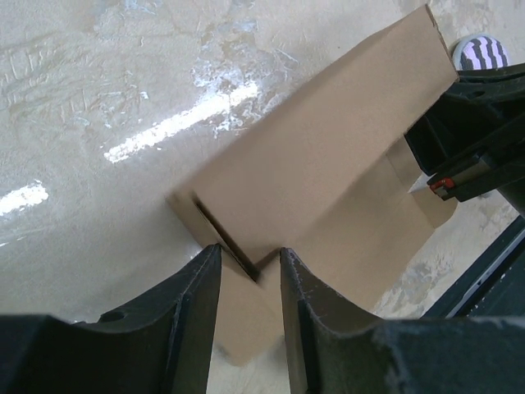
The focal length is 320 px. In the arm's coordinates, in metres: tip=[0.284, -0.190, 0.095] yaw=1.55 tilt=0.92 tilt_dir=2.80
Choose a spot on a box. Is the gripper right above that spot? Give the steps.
Box: pixel (316, 180)
Spot straight below the gripper: (250, 252)
Error right in the picture ~ 0.032 m
Error up in the picture ~ 0.034 m
Picture right, in the arm's axes = (cos(yaw), sin(yaw)) = (cos(1.55), sin(1.55)) = (0.021, 1.000)
Picture up, in the arm's axes = (-sin(yaw), cos(yaw)) = (-1.000, 0.021)
Move = error right * picture right + error up * picture up = 0.032 * (0.021, 1.000) + 0.034 * (-1.000, 0.021) = (-0.033, 0.033) m
Goal = tip + move = (0.284, -0.190) + (-0.033, 0.033) = (0.251, -0.157) m
Distance to move = sqrt((-0.033)**2 + 0.033**2) = 0.047 m
Lined up (within 0.02 m)? 0.047 >= 0.02, so no
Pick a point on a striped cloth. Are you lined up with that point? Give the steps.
Striped cloth: pixel (478, 52)
Spot straight below the gripper: (250, 252)
Error right in the picture ~ 0.268 m
Error up in the picture ~ 0.176 m
Picture right, in the arm's axes = (cos(yaw), sin(yaw)) = (cos(1.55), sin(1.55)) = (0.021, 1.000)
Picture up, in the arm's axes = (-sin(yaw), cos(yaw)) = (-1.000, 0.021)
Move = error right * picture right + error up * picture up = 0.268 * (0.021, 1.000) + 0.176 * (-1.000, 0.021) = (-0.170, 0.272) m
Goal = tip + move = (0.284, -0.190) + (-0.170, 0.272) = (0.114, 0.082) m
Distance to move = sqrt((-0.170)**2 + 0.272**2) = 0.321 m
Lined up (within 0.02 m)? 0.321 >= 0.02, so no
